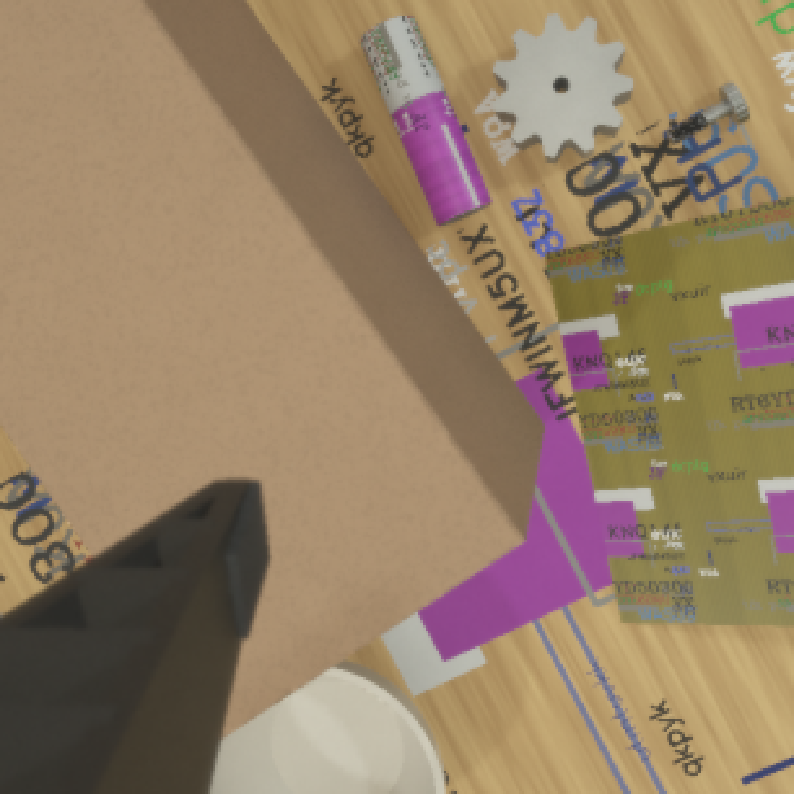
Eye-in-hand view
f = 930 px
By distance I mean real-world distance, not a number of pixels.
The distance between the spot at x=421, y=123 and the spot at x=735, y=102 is 0.104 m.
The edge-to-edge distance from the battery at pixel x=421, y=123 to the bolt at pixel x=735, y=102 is 0.064 m.
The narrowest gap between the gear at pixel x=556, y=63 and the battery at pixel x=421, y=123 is 0.013 m.
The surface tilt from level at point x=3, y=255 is 0 deg.
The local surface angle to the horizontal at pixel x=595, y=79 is 0 deg.
